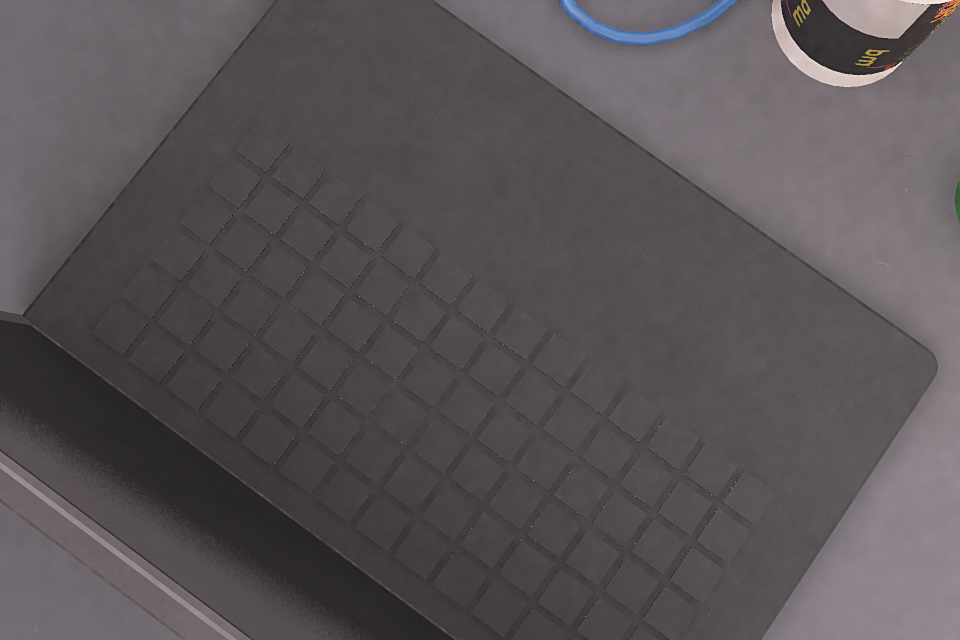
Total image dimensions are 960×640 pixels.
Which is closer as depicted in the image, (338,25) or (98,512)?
(98,512)

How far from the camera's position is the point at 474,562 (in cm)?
51.2

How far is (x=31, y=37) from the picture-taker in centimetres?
55.2

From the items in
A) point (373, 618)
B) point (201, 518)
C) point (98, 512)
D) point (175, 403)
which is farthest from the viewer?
point (175, 403)

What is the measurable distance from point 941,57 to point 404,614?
0.336 m

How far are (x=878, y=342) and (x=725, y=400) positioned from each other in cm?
6.9

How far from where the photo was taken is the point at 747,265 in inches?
21.10

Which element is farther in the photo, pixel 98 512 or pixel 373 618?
pixel 373 618

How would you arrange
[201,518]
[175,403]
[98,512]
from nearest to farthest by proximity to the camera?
[98,512] → [201,518] → [175,403]

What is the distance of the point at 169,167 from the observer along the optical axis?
1.749ft

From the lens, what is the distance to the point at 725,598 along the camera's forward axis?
514 millimetres

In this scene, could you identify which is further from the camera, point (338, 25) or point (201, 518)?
point (338, 25)

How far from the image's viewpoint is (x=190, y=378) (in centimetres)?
51.8

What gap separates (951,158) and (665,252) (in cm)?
13.7

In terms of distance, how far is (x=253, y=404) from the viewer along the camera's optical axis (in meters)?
0.518

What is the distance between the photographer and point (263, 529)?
1.482 ft

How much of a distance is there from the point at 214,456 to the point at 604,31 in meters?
0.245

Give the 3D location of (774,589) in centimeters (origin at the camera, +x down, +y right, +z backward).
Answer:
(10.8, 11.8, -51.5)

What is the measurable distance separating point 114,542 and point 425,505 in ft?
0.669

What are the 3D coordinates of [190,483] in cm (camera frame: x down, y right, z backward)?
(5.6, -10.0, -44.2)

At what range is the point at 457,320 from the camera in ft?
1.727

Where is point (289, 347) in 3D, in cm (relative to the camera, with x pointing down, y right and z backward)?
(1.1, -7.8, -52.2)
